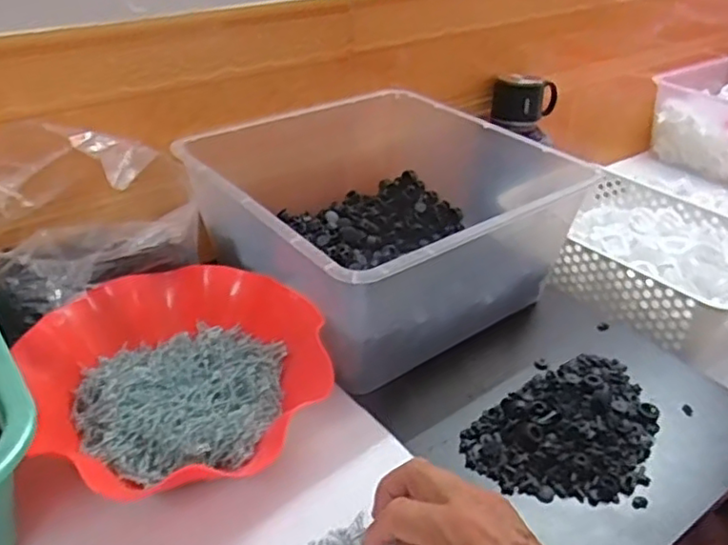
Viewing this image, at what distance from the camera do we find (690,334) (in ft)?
2.204

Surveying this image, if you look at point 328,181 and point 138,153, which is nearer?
point 138,153

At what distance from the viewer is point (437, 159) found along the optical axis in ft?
2.420

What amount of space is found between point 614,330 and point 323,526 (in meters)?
0.339

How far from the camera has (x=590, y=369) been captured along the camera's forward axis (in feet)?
1.849

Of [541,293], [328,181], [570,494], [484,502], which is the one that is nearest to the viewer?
[484,502]

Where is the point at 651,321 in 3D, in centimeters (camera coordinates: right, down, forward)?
(31.4, 5.4, 70.5)

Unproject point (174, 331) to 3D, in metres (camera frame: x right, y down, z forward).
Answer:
(-0.162, 0.050, 0.554)

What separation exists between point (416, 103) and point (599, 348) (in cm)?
33.7

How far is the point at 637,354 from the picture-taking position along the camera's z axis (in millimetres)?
578

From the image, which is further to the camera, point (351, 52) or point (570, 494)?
point (351, 52)

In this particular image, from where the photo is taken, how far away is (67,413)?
480 mm

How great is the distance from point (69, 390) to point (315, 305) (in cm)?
19.6

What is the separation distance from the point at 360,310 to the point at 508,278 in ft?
0.607

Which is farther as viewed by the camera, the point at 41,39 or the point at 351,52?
the point at 351,52

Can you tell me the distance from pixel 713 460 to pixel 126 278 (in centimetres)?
49.0

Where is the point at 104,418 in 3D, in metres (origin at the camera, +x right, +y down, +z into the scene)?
(-0.187, 0.105, 0.464)

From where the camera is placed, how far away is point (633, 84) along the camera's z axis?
112.7cm

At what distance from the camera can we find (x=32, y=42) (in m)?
0.530

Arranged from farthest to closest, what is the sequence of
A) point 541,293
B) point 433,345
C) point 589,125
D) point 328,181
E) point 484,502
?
point 589,125 → point 328,181 → point 541,293 → point 433,345 → point 484,502

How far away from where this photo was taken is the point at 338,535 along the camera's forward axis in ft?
1.364

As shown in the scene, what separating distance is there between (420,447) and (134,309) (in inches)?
10.36

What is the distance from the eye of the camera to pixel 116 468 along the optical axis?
43.2 centimetres
